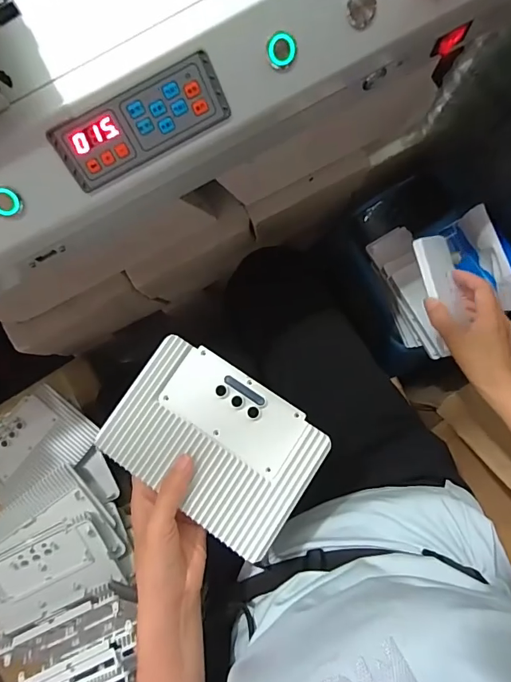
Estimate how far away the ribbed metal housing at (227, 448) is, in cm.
39.2
